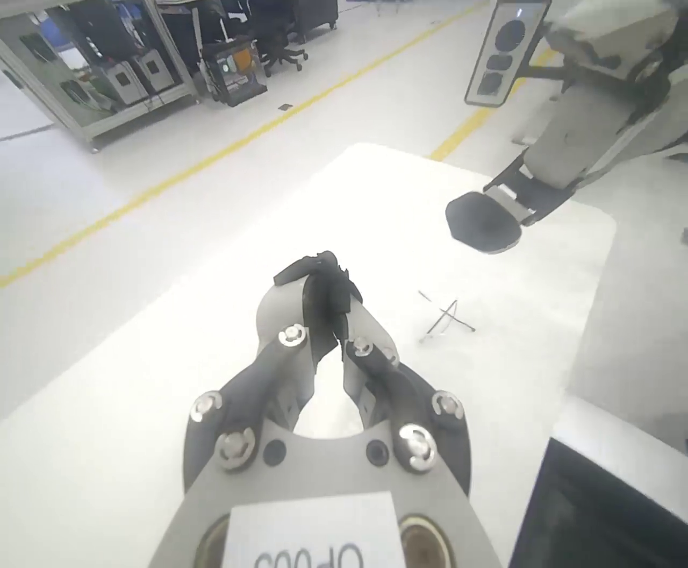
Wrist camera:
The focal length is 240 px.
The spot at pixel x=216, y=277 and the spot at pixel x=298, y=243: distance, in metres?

0.173 m

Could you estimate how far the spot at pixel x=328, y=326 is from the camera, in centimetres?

Its depth is about 11.4 cm.

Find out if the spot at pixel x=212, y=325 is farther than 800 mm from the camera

No.

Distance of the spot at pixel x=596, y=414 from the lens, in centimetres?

Close to 55.7 cm.

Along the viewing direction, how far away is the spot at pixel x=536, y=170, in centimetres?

That's 17.3 cm.

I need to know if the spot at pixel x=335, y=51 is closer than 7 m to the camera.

Yes.

